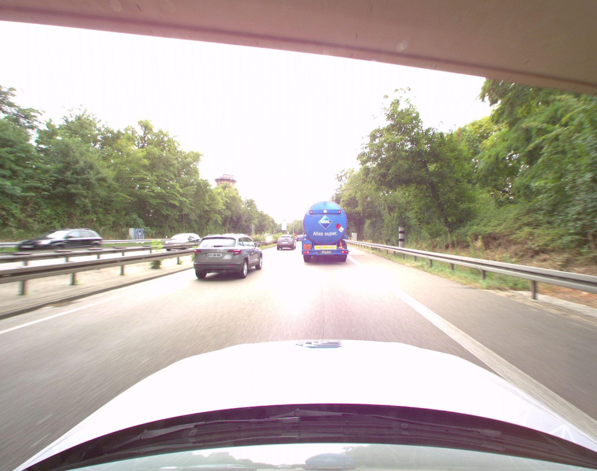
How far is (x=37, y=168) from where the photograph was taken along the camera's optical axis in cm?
2538

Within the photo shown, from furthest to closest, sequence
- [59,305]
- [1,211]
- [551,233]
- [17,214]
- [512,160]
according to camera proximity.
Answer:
[17,214], [1,211], [512,160], [551,233], [59,305]

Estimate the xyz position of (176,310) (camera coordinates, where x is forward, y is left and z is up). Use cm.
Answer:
(594, 249, -154)

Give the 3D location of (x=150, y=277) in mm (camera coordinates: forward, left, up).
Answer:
(10664, 5421, -1542)

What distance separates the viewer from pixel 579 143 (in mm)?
8545

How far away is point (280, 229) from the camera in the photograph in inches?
2772

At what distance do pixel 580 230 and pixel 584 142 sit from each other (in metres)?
2.81

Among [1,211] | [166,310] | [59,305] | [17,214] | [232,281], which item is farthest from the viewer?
[17,214]

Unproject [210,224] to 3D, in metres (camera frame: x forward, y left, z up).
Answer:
(66.65, 20.43, 2.49)

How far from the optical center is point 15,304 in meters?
6.39

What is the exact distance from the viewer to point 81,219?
98.2 feet

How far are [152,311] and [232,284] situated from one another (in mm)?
3259

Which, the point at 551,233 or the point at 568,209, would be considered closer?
the point at 568,209

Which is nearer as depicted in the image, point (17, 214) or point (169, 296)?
point (169, 296)

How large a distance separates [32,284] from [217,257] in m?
5.05

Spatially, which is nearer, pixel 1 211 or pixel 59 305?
pixel 59 305

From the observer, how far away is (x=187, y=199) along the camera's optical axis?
46.7 metres

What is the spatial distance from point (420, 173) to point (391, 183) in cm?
275

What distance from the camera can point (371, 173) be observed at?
62.1ft

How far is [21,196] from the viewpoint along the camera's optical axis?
77.5 feet

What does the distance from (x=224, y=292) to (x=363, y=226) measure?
46.1m

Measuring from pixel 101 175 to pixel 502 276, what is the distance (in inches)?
1390

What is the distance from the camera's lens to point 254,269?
11.7 metres
